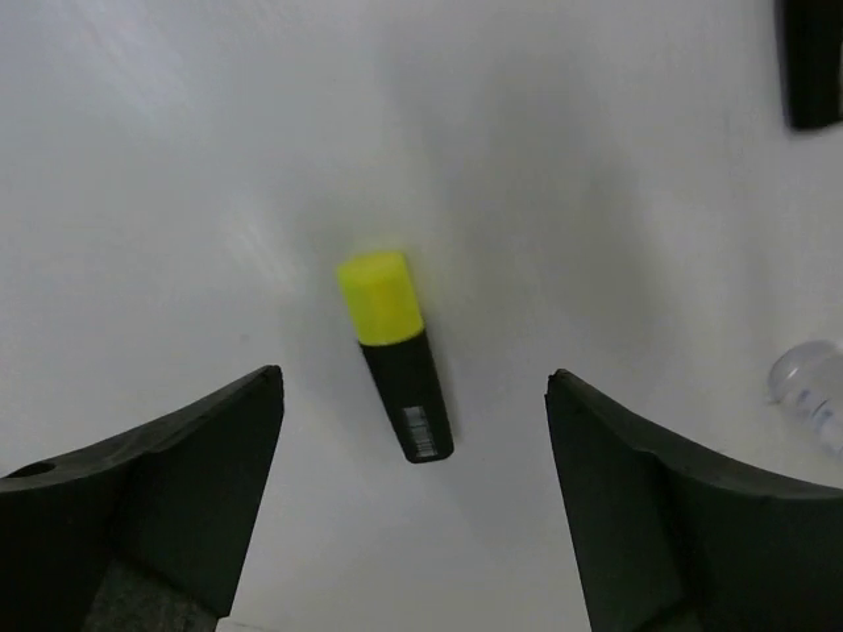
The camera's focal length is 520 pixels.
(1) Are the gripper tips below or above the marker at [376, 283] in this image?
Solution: Below.
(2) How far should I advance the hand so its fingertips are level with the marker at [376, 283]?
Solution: Roughly 4.9 centimeters.
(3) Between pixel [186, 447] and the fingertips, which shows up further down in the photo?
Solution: Pixel [186, 447].
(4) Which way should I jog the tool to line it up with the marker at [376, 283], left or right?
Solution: Left.
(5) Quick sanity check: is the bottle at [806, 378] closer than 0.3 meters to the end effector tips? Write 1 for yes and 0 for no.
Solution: 1
